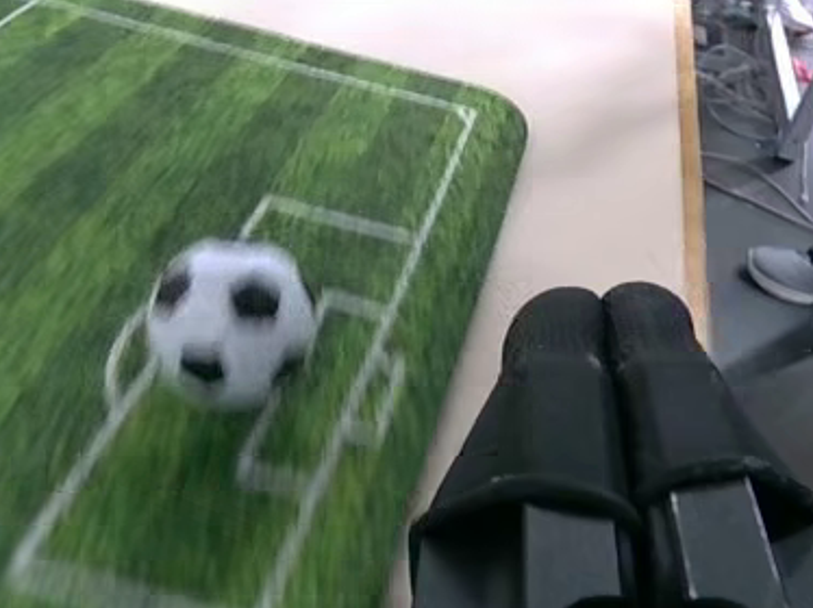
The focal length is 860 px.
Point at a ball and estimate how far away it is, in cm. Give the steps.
Pixel: (233, 320)
Edges: (175, 385), (285, 250)
Size in the image = √((285 − 175)² + (385 − 250)²) = 174 px
Physical size ≈ 2.5 cm
Distance from the camera = focal length × physical size / size in the image = 860 × 2.5 / 174 = 12.4 cm
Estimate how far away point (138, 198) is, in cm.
16.2
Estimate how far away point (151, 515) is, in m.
0.114
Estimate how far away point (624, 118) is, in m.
0.212
